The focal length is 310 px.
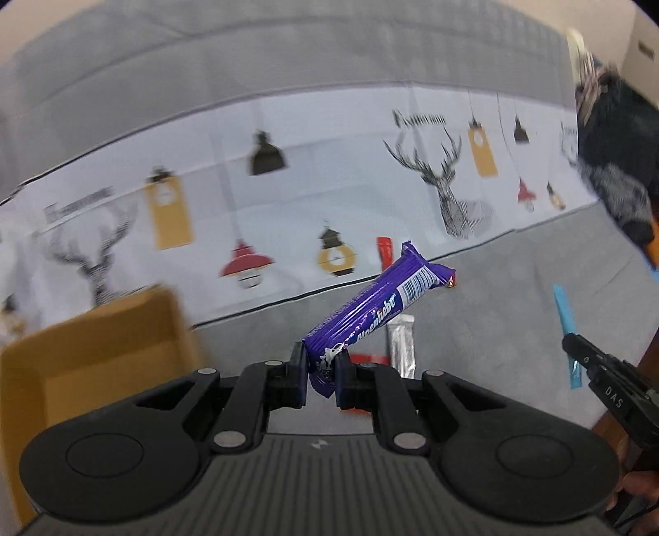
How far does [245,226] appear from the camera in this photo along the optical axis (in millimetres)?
468

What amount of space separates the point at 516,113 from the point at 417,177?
382 mm

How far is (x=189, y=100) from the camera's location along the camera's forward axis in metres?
0.388

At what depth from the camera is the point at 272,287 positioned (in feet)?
1.476

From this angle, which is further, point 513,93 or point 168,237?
point 513,93

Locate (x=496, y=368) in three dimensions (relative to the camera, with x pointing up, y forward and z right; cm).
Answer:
(-13.4, 38.0, 25.4)

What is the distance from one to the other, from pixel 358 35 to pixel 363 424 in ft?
1.995

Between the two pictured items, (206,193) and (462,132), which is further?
(462,132)

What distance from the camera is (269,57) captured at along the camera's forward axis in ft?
1.295

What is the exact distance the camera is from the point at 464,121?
1.737 ft

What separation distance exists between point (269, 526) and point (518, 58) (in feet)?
2.944

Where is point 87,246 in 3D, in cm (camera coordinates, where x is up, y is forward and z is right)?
(5.1, 41.5, -40.3)

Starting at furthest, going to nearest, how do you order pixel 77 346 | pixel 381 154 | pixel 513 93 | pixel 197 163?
pixel 513 93 → pixel 381 154 → pixel 197 163 → pixel 77 346

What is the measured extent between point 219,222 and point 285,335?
206 mm

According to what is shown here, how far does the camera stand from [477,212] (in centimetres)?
53.1

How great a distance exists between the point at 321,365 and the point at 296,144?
1.326ft

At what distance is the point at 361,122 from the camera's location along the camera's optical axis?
0.471 meters

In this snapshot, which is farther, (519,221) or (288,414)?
(519,221)

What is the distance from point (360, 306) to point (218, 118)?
1.333 feet

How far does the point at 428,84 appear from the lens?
19.20 inches

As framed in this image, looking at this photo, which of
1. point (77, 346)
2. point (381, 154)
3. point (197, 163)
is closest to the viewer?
point (77, 346)

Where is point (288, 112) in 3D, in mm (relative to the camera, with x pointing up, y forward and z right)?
(259, 435, -54)

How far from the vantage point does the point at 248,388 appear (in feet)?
0.274
